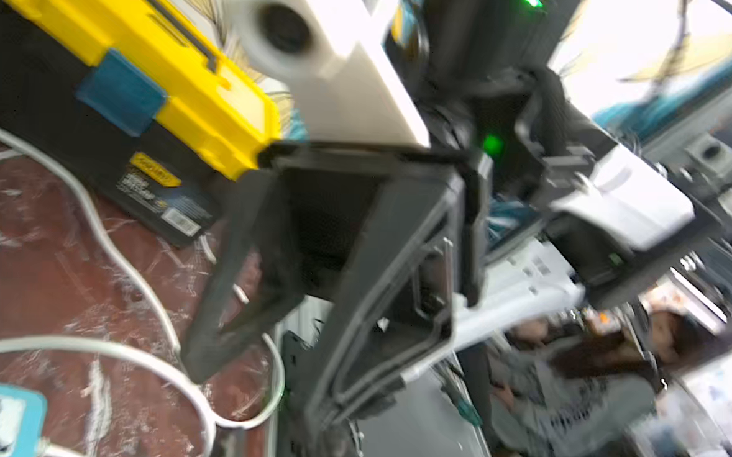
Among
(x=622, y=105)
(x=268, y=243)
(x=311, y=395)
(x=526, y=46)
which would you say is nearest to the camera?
(x=311, y=395)

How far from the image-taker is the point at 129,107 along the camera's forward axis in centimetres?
36.4

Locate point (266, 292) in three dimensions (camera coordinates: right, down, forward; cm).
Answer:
(-4.6, 2.7, 18.5)

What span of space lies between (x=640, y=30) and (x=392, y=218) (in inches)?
26.40

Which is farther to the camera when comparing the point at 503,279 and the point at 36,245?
the point at 503,279

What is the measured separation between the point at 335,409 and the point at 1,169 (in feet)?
1.38

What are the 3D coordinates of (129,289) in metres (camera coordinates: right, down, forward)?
(-0.248, 0.060, 0.401)

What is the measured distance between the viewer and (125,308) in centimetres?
38.4

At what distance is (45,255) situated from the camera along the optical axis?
33.8cm

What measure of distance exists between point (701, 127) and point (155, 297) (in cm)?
78.0

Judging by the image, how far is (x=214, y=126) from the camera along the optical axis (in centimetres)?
40.7

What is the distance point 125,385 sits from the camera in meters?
0.34

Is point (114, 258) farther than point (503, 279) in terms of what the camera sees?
No

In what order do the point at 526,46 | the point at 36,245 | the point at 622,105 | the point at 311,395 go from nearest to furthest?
1. the point at 311,395
2. the point at 526,46
3. the point at 36,245
4. the point at 622,105

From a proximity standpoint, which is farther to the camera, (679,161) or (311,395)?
(679,161)

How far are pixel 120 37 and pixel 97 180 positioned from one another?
15.9 centimetres

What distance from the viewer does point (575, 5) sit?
212mm

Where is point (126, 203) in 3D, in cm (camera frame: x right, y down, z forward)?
(-27.9, -2.6, 44.0)

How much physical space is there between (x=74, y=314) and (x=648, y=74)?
0.79 meters

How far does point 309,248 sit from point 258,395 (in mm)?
351

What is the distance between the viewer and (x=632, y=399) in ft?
6.40

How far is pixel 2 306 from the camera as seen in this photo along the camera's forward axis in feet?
0.93

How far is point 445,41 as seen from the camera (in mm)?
199
